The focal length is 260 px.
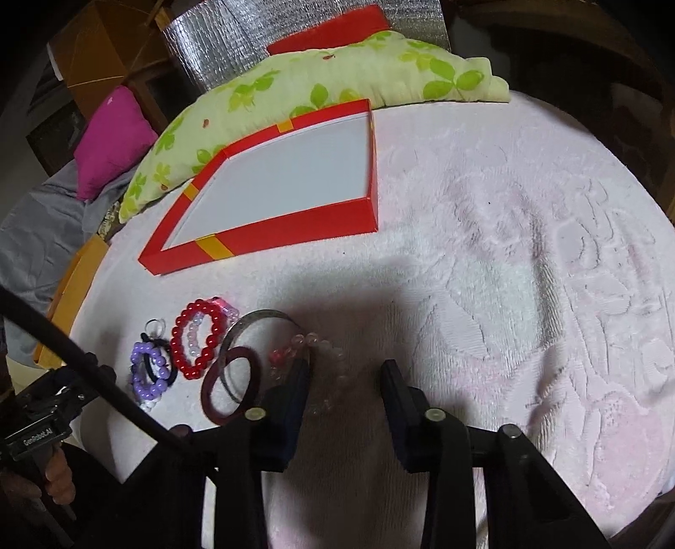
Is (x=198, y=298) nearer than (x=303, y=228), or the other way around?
(x=303, y=228)

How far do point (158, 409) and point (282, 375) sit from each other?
12.4 cm

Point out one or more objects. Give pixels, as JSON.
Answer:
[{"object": "grey bangle", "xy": [257, 321]}, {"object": "dark red bangle", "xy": [228, 387]}]

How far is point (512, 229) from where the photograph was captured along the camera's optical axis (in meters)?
0.15

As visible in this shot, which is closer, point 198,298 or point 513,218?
point 513,218

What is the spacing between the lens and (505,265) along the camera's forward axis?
13.8 centimetres

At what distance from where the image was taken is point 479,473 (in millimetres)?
88

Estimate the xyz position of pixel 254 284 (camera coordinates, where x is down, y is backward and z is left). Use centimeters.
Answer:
(-1.0, -18.7, 6.6)

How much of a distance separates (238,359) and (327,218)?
0.11 m

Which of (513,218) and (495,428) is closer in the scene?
(495,428)

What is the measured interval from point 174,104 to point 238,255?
1057 millimetres

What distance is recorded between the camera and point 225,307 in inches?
6.89

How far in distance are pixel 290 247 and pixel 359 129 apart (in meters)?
0.21

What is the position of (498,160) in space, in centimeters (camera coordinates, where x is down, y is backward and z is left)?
(-13.8, -19.9, -15.6)

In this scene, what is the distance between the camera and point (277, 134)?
0.35 meters

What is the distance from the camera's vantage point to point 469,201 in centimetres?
17.7

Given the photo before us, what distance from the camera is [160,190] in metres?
0.43

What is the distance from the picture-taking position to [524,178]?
6.97 inches
